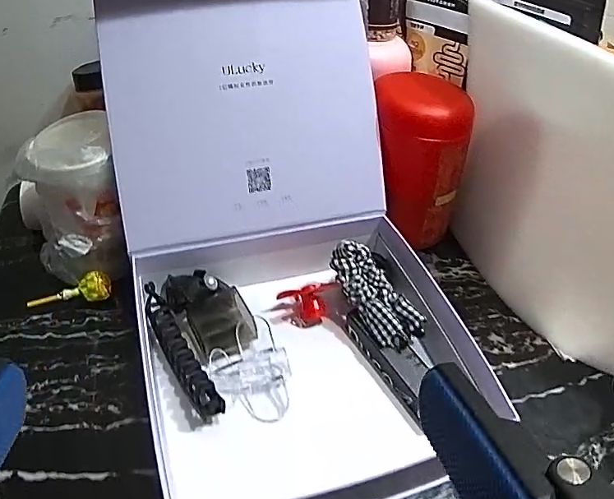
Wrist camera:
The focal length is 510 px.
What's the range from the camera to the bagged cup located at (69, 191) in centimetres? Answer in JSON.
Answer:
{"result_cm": 36.8}
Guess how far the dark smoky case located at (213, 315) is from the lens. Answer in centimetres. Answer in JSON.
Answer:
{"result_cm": 37.2}
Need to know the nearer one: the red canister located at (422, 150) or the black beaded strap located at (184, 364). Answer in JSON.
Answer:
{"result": "black beaded strap"}
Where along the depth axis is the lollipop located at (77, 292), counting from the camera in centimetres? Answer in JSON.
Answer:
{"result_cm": 40.7}
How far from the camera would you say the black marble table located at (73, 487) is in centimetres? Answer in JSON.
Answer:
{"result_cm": 28.8}
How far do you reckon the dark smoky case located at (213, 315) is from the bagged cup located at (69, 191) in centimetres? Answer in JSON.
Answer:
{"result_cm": 15.2}
